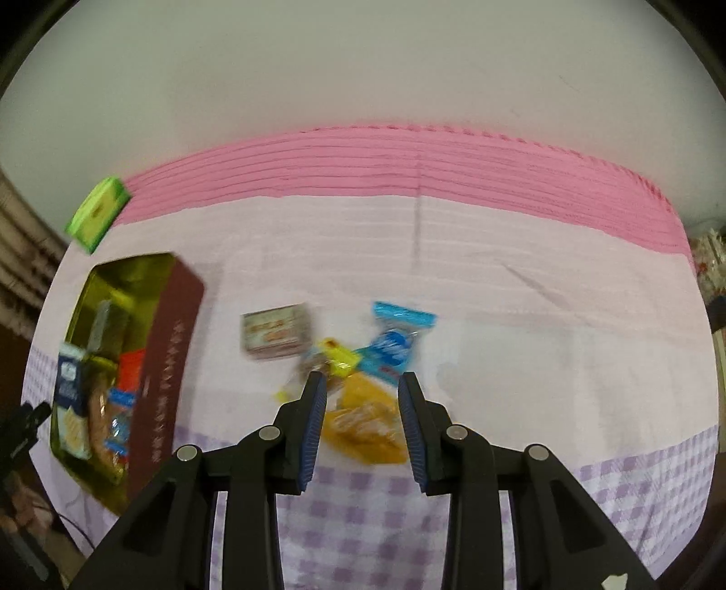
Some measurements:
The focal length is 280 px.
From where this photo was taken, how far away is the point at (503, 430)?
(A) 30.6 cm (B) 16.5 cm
(B)
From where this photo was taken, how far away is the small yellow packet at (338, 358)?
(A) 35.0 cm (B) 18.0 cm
(B)
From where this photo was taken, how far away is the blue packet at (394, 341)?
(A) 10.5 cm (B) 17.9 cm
(B)
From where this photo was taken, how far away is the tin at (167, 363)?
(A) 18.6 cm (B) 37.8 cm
(A)
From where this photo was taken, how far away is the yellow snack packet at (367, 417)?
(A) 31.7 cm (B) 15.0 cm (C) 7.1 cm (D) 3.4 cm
(B)
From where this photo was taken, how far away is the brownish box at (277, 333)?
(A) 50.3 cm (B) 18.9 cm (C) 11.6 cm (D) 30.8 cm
(B)
